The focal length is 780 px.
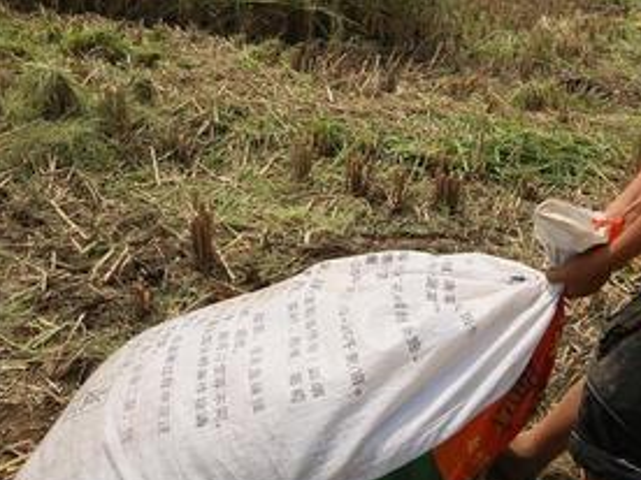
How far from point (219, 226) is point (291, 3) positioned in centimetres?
254

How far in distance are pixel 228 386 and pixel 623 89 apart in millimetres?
3743

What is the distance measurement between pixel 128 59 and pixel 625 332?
9.43 ft

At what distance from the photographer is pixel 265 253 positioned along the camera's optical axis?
89.9 inches

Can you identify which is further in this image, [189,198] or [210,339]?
[189,198]

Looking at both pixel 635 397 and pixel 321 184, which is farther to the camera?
pixel 321 184

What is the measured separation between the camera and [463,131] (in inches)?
125

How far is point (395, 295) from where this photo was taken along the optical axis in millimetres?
1276

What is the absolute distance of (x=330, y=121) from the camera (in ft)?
10.3

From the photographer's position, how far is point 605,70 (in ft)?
15.4

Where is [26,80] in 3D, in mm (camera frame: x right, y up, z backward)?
(-1063, 600, -3015)

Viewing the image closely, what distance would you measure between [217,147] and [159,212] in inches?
22.6

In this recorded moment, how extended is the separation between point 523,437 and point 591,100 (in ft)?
9.62

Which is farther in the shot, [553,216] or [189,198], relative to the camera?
[189,198]

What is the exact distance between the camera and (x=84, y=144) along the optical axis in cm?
270

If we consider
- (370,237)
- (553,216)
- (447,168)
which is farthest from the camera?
(447,168)

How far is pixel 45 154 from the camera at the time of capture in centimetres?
263

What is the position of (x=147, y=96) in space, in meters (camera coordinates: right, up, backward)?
(-0.66, 0.57, -3.15)

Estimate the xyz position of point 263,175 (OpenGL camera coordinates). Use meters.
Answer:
(-0.19, 0.23, -2.76)

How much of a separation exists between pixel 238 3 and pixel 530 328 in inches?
147

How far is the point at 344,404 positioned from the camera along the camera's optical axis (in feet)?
3.93

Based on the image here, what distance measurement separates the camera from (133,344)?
1546 mm

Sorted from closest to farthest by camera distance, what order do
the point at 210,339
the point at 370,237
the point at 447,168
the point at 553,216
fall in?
the point at 553,216 → the point at 210,339 → the point at 370,237 → the point at 447,168
